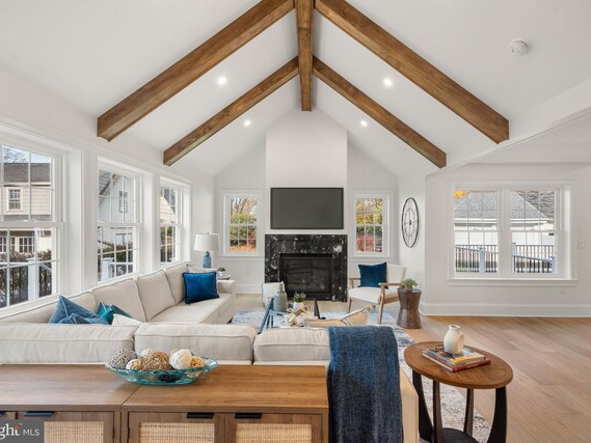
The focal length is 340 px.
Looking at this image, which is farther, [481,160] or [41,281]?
[481,160]

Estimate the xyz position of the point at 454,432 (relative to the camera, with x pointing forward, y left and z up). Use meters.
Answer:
(2.15, -1.01, -1.34)

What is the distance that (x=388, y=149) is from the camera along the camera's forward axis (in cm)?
588

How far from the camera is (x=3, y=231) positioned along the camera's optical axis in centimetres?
267

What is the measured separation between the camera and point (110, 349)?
5.89ft

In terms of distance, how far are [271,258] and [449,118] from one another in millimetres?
3754

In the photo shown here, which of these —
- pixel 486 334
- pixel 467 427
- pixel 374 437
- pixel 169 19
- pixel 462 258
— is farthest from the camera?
pixel 462 258

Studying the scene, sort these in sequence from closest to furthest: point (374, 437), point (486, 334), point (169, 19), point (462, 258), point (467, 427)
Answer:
1. point (374, 437)
2. point (467, 427)
3. point (169, 19)
4. point (486, 334)
5. point (462, 258)

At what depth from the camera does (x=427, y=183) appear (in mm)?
5372

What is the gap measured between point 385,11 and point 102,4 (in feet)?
7.28

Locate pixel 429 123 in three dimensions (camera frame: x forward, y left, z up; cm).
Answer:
(426, -169, 123)

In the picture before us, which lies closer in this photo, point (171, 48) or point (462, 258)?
point (171, 48)

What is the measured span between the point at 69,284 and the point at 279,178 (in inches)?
149

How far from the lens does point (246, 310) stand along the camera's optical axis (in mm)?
5617

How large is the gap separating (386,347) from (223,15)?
3.13 metres

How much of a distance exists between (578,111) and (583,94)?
0.11 meters

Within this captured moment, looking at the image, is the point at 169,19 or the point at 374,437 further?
the point at 169,19

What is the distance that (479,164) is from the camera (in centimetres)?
529

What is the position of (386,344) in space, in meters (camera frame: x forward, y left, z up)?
(1.62, -0.44, -0.59)

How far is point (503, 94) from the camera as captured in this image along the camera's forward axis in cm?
304

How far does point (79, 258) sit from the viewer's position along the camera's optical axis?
331 centimetres

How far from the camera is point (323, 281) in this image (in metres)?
6.32

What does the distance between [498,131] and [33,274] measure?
4.46 m
